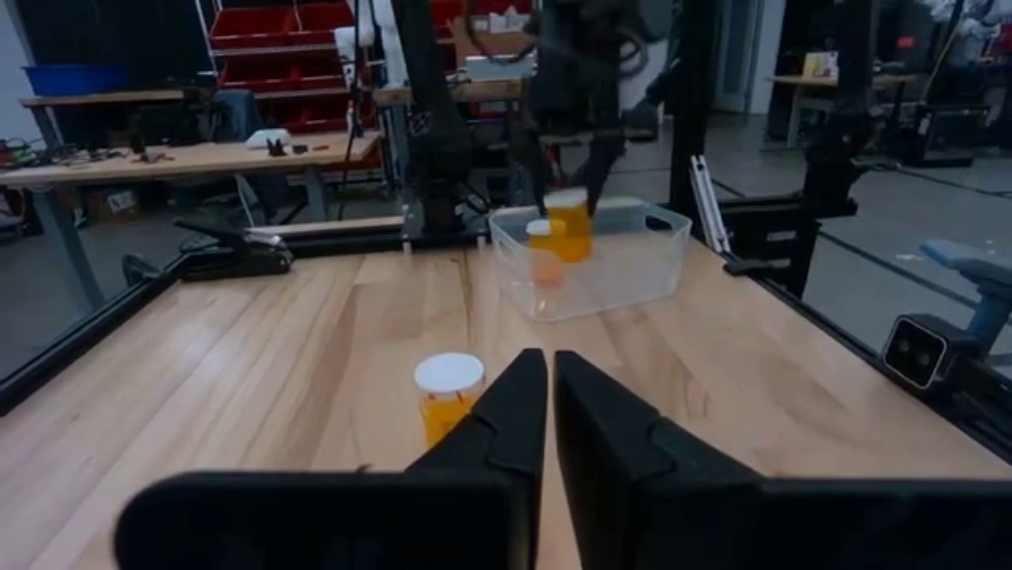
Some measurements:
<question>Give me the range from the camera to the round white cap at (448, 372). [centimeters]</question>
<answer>approximately 31.9 centimeters</answer>
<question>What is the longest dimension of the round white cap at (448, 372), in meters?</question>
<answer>approximately 0.042 meters</answer>
